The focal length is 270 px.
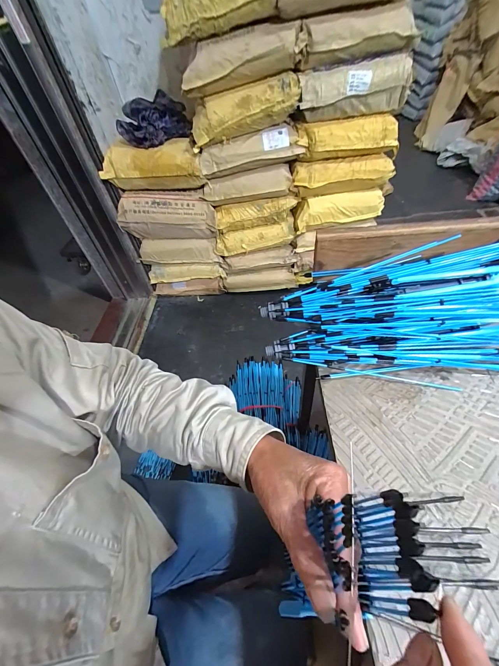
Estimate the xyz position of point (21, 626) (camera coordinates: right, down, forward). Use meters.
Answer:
(-0.123, 0.158, 0.145)

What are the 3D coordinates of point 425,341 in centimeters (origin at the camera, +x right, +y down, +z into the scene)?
(21.5, 1.0, 32.7)

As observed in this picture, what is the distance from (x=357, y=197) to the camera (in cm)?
126.1

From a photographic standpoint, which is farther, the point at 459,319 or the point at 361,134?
the point at 361,134

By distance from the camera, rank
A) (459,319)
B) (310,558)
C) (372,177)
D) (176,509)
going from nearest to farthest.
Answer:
(310,558), (459,319), (176,509), (372,177)

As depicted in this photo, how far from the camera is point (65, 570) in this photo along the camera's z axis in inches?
7.19

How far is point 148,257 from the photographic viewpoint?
4.547 feet

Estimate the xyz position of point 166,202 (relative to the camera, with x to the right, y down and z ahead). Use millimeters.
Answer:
(-380, -594, 1223)

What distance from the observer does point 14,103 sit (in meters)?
0.917

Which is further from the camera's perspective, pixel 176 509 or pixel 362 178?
pixel 362 178

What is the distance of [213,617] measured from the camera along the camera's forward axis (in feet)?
1.223

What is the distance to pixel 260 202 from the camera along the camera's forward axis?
123.6 cm

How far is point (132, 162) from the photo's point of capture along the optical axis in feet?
3.590

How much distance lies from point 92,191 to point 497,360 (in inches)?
55.87

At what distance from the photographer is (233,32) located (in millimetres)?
841

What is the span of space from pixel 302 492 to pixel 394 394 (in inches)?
7.45

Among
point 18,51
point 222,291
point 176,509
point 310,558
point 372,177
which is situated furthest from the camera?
point 222,291

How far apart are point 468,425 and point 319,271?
26.8 cm

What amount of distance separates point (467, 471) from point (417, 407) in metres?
0.071

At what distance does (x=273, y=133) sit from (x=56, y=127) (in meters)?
0.800

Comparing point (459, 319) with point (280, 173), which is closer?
point (459, 319)

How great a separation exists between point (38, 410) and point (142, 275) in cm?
139.7

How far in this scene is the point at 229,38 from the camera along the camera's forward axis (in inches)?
33.48
